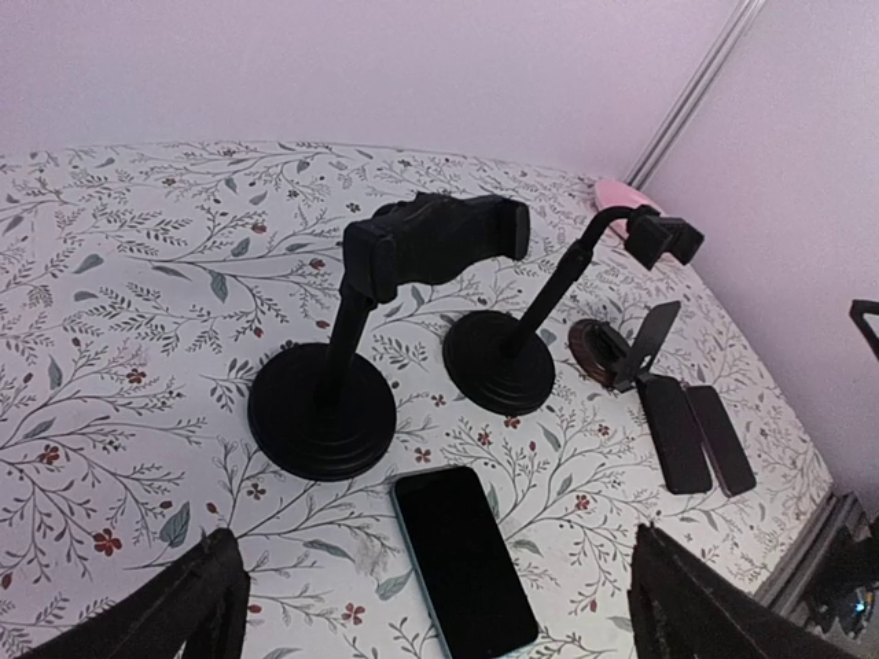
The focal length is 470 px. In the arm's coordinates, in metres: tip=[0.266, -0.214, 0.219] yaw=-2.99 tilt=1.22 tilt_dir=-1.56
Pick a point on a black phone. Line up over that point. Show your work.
Black phone: pixel (477, 600)
Going straight down, the gripper lands at: (310, 626)
Offset right in the picture ≈ 0.108 m
Offset up in the picture ≈ 0.026 m
Picture right, in the arm's axes = (cos(yaw), sin(yaw)) = (cos(-2.99), sin(-2.99)) = (-0.989, -0.151)
Picture up, in the arm's axes = (-sin(yaw), cos(yaw)) = (0.151, -0.989)
Move = offset right · picture right + offset up · picture up = 0.108 · (-0.989, -0.151) + 0.026 · (0.151, -0.989) = (-0.103, -0.042) m
Goal = tip + move = (0.266, -0.214) + (-0.103, -0.042) = (0.163, -0.256) m
Length of the move = √((-0.103)² + (-0.042)²) = 0.111 m
Lined up already (within 0.02 m)? 0.111 ≥ 0.02, so no
